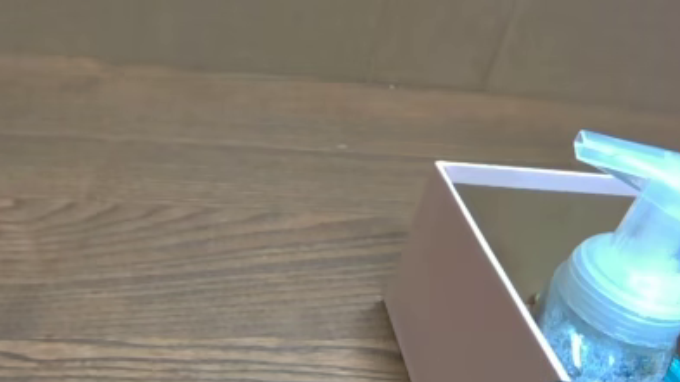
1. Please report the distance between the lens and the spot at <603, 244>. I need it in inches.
The camera is 8.8 in from the spot at <603, 244>.
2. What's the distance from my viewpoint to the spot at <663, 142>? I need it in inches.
It's roughly 26.6 in from the lens.
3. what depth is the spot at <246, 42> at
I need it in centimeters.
Roughly 59.2 cm.
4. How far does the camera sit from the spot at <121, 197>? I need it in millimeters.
It's roughly 386 mm from the lens.
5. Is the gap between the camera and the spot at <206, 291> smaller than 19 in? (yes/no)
yes
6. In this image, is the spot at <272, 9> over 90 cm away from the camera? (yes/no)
no
